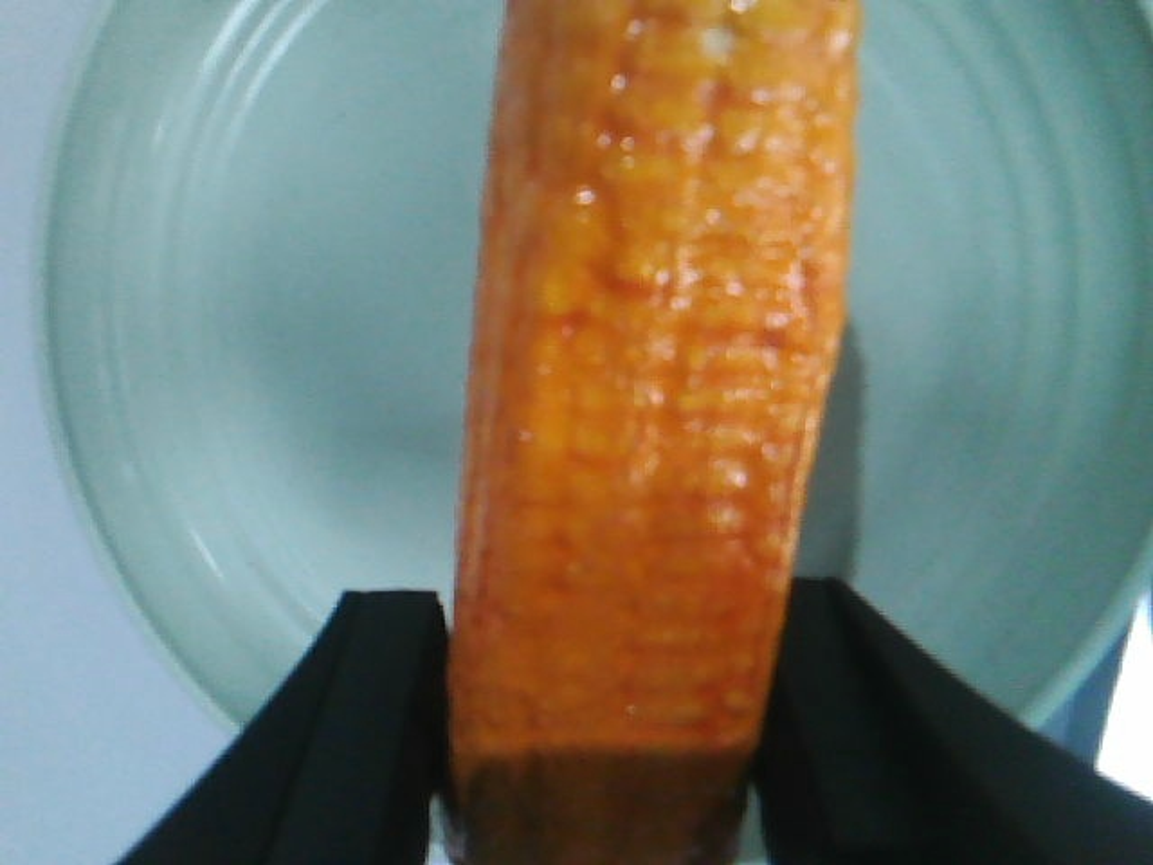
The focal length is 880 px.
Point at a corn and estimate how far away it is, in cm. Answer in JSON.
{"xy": [667, 235], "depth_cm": 7.8}
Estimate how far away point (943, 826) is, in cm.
7.3
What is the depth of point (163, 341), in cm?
18.0
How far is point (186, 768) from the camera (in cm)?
20.4
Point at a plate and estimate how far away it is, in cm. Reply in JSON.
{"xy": [262, 238], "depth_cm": 17.9}
